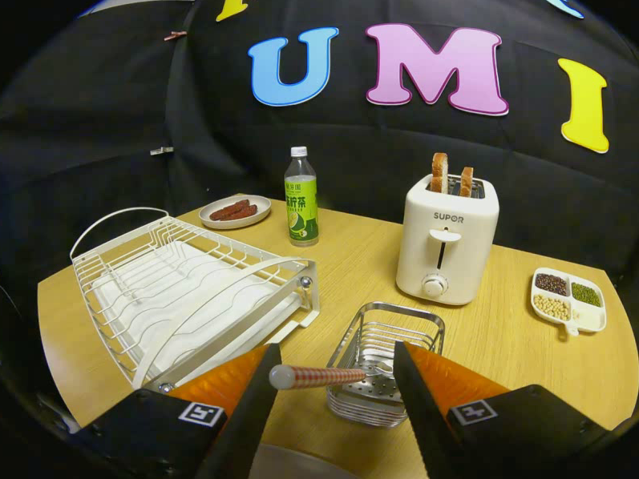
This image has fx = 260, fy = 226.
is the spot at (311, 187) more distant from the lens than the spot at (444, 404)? yes
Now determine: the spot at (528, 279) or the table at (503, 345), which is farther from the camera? spot at (528, 279)
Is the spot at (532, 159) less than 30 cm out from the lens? no
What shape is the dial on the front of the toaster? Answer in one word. Round
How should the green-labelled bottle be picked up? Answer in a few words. Grip gently around its body, keeping it upright.
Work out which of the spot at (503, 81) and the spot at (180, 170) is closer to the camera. spot at (503, 81)
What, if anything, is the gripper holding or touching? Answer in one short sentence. There is a reddish-brown stick-like object with a rounded end between the gripper's fingers.
